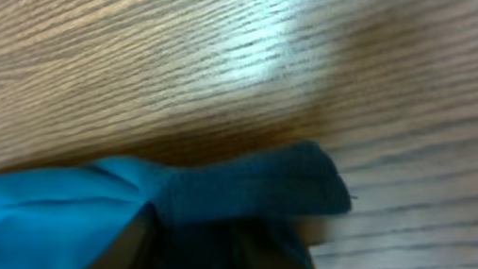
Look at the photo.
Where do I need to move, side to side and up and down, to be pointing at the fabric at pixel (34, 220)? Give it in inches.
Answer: 4.1in left and 3.1in down should do it.
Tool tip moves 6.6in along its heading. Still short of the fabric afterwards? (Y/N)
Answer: N
